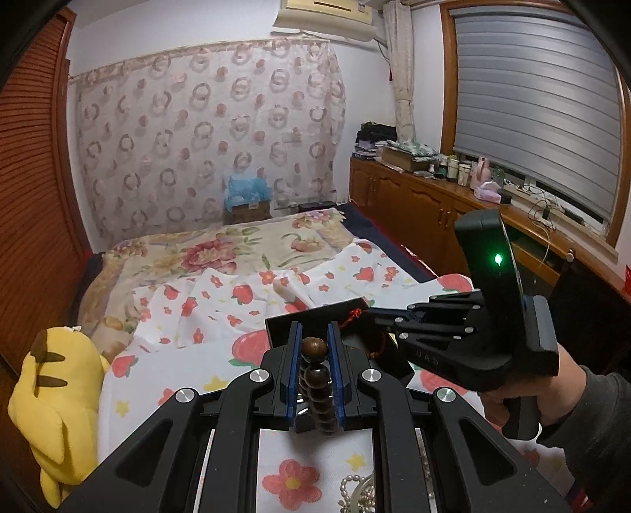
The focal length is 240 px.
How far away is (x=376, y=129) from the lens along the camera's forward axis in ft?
6.001

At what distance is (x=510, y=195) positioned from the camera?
118.1cm

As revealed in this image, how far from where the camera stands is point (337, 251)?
108.7cm

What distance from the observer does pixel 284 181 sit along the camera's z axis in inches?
78.97

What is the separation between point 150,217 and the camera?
164.7 cm

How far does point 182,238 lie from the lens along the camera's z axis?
1171mm

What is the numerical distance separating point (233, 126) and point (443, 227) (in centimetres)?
170.9

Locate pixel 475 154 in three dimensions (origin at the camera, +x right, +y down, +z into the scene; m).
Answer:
(1.217, -0.868, 1.401)

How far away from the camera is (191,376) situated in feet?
0.857

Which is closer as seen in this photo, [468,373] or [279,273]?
[468,373]

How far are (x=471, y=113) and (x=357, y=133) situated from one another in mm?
1089

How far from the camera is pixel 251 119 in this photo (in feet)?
5.340

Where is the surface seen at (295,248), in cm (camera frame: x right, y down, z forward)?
(-9.4, -9.5, 112.0)

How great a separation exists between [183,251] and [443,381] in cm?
117.9

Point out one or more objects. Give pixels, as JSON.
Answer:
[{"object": "brown wooden bead bracelet", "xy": [314, 375]}]

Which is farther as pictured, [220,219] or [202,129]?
[220,219]

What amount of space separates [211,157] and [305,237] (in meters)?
1.149

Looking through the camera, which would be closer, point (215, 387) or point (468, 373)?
point (468, 373)
